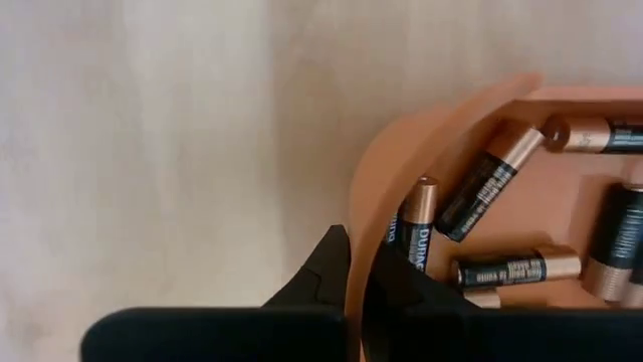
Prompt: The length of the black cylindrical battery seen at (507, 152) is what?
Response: 5.0 centimeters

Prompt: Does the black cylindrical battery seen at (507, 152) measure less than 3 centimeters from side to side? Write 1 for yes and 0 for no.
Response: 1

